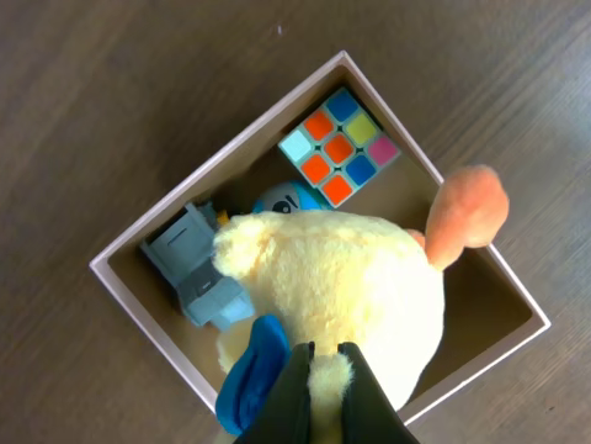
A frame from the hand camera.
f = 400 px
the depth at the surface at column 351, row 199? approximately 12.3 in
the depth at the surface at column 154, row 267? approximately 11.0 in
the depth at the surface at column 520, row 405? approximately 12.3 in
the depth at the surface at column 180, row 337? approximately 9.9 in
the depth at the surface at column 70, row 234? approximately 13.9 in
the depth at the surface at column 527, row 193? approximately 11.5 in
